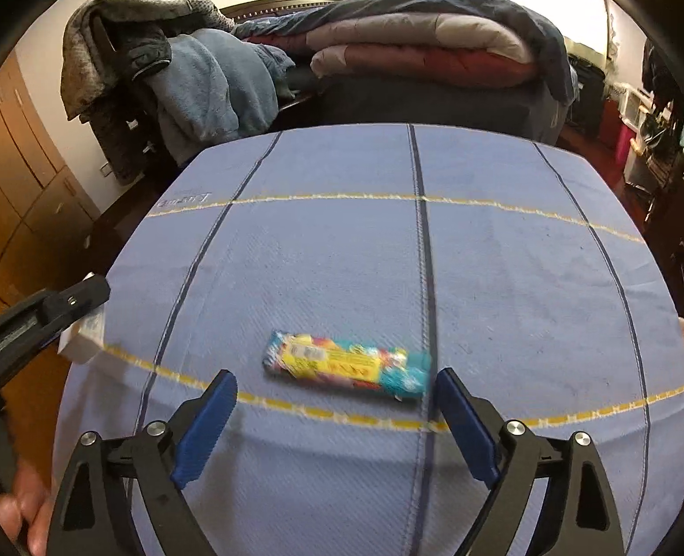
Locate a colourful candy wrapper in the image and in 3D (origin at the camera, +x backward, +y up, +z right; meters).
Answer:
(348, 367), at (-0.116, -0.040, 0.003)

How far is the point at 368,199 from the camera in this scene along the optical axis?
0.664 feet

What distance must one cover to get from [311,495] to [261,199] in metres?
0.22

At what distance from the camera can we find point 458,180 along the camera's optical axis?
0.21 m

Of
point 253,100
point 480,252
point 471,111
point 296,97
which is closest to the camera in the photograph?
point 480,252

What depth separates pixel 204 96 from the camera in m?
0.41

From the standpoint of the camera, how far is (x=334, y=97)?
62.3 centimetres

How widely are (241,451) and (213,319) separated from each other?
8.3 centimetres

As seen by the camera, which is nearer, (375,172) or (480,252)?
(480,252)

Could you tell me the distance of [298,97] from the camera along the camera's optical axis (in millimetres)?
646

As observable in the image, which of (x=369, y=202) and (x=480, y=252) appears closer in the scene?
(x=480, y=252)

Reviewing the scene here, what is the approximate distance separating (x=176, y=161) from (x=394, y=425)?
661mm

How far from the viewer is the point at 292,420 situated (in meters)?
0.12

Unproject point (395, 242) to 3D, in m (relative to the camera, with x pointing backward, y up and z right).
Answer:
(-0.172, 0.023, 0.034)

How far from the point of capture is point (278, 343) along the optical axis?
0.422 ft

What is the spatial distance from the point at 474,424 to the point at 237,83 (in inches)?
26.80

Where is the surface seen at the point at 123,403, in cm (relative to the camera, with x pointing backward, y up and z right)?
(-12.5, -8.3, -15.0)

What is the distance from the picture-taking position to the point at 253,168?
26.6cm

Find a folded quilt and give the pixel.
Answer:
(427,42)
